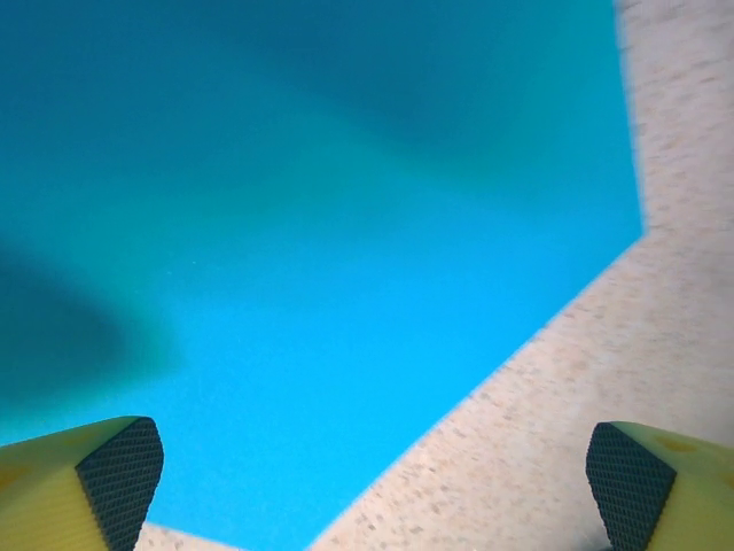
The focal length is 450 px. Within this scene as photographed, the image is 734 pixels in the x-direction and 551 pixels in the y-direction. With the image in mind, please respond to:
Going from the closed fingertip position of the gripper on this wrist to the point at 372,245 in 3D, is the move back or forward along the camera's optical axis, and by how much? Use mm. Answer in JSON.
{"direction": "forward", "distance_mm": 21}

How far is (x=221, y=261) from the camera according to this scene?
3.83 inches

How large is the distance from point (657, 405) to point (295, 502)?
24.9 centimetres

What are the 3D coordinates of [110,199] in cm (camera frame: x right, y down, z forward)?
(-4.7, -1.4, 8.1)

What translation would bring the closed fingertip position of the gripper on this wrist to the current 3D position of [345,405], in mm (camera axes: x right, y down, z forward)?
(-8, 7, 49)

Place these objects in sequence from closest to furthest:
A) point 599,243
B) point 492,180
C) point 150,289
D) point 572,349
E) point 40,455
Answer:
point 40,455 → point 150,289 → point 492,180 → point 599,243 → point 572,349

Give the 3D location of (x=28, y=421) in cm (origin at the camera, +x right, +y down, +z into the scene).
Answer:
(-7.3, 3.2, 9.5)

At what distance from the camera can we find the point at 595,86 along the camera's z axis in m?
0.124

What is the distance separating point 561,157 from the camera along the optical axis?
0.132 metres

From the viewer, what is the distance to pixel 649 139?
14.7cm

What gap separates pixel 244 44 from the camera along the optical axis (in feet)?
0.260

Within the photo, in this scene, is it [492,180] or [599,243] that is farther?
[599,243]

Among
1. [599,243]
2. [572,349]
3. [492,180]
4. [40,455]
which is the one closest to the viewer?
[40,455]

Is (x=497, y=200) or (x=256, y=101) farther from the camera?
(x=497, y=200)

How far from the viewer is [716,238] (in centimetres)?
20.5

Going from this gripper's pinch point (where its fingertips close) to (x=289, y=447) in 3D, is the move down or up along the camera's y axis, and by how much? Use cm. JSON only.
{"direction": "down", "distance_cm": 2.0}

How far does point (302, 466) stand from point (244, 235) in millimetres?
88

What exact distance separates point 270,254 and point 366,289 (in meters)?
0.030

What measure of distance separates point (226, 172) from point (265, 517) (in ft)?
0.400

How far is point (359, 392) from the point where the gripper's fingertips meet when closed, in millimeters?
49

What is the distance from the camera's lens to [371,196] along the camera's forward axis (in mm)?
107

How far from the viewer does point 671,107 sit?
144 mm

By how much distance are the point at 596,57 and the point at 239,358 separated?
124 millimetres

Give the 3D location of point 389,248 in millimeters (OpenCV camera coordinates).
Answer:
(6, -7, 118)

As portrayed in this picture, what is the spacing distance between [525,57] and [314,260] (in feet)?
0.235

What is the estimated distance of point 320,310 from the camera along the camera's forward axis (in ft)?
0.383

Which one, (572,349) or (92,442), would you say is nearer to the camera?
(92,442)
